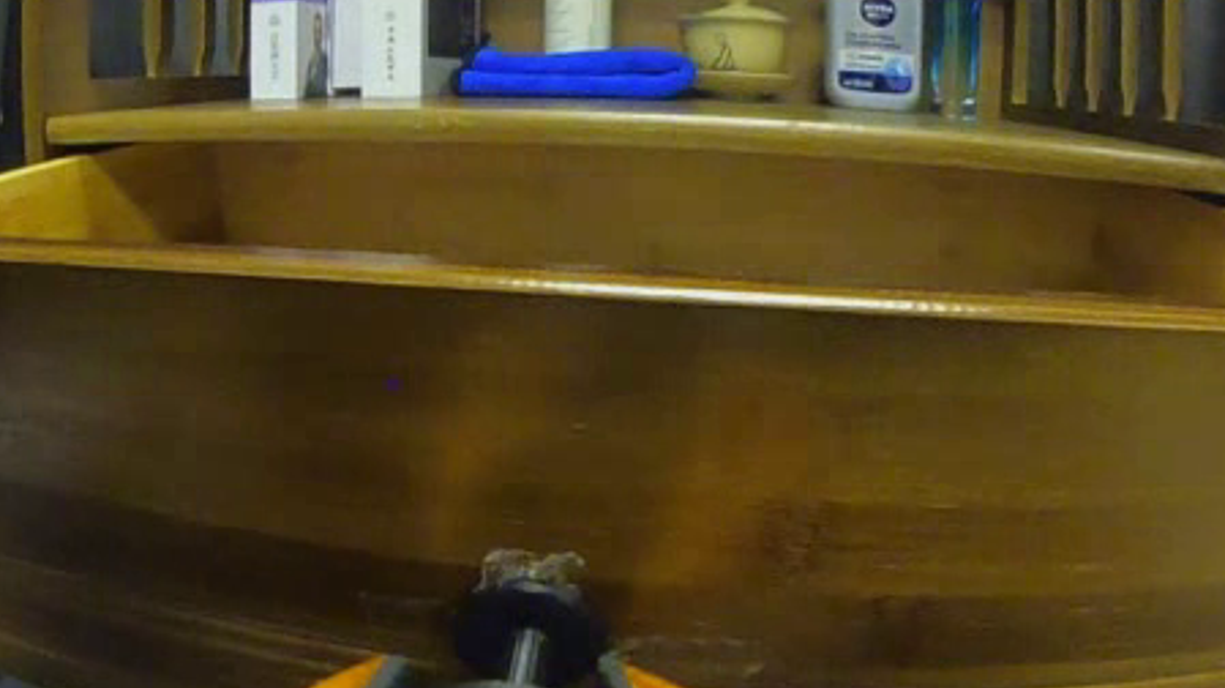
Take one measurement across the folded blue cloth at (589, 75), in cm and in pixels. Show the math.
Physical size ~ 13.7 cm
Edges: (456, 75), (697, 75)
Apparent size = 697 - 456 = 241 px
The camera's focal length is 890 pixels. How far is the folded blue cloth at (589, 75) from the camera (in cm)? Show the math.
Distance = focal length * physical size / apparent size = 890 * 13.7 / 241 = 50.6 cm
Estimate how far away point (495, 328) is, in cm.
14.6
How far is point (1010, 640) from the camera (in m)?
0.157
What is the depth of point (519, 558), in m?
0.160
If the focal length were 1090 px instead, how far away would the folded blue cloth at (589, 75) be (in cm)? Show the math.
Distance = focal length * physical size / apparent size = 1090 * 13.7 / 241 = 62.0 cm
